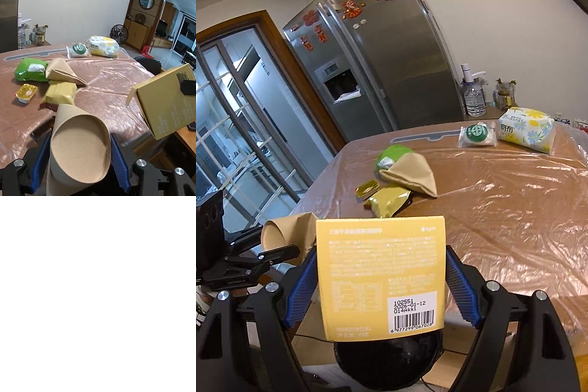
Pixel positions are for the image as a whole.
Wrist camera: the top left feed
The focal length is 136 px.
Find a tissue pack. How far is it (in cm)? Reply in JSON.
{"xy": [103, 46], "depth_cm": 46.3}
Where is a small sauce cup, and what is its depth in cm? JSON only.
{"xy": [26, 93], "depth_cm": 25.8}
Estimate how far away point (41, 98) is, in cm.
27.4
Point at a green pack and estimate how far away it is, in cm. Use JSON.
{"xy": [31, 69], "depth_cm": 28.1}
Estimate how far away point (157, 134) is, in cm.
14.9
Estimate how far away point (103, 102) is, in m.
0.30
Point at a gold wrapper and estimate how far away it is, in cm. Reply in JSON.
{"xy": [60, 91], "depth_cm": 25.8}
